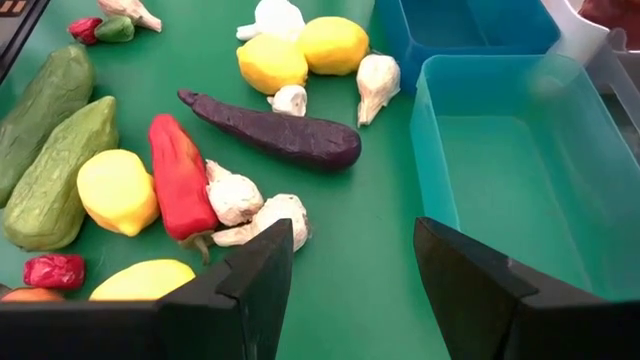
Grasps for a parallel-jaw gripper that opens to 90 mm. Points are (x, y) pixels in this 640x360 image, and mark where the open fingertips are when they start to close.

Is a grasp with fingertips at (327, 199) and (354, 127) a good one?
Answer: No

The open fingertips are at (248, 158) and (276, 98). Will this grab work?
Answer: No

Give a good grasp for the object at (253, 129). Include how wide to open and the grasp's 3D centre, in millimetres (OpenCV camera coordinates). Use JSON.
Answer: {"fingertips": [[253, 105], [266, 176]], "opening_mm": 77, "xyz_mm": [-52, -36, 283]}

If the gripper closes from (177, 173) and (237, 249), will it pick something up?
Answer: No

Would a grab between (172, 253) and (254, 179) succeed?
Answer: Yes

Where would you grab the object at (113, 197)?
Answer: [[164, 253], [242, 169]]

